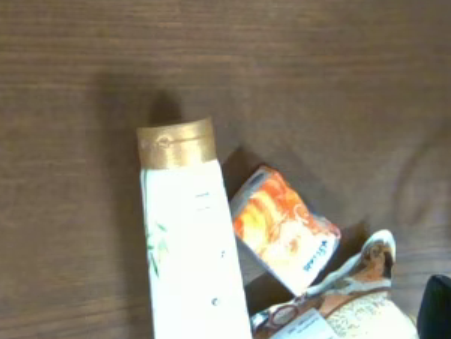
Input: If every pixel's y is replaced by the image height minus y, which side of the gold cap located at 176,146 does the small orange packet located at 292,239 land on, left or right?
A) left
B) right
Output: B)
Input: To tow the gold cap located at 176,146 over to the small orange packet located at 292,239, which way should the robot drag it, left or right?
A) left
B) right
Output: B)
